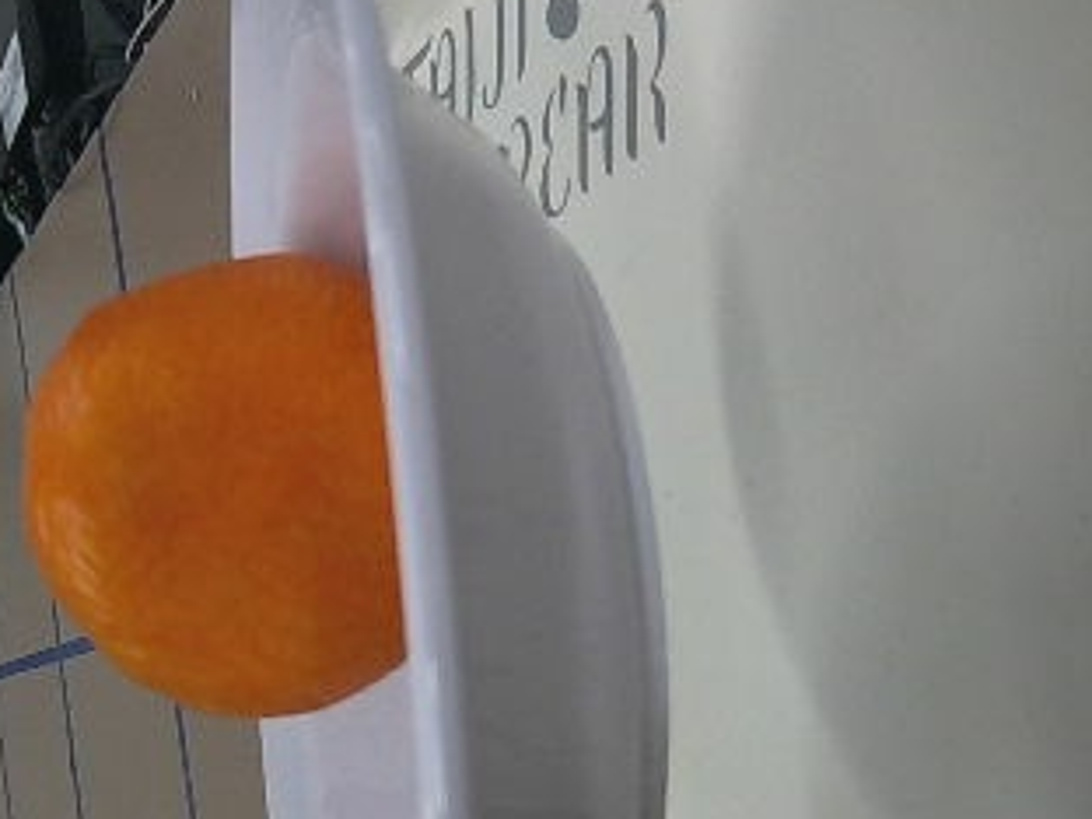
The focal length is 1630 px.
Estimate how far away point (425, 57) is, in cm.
45.5
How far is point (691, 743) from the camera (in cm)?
36.3
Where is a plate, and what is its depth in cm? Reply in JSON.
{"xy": [470, 806], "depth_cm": 13.0}
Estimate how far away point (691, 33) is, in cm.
34.1
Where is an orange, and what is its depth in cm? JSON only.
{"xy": [204, 453], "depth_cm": 16.7}
